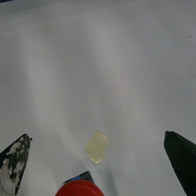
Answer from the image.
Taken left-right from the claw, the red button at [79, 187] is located 0.5 inches to the left.
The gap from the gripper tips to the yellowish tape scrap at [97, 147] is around 3.8 inches.
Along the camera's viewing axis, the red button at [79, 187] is 4.3 inches out.
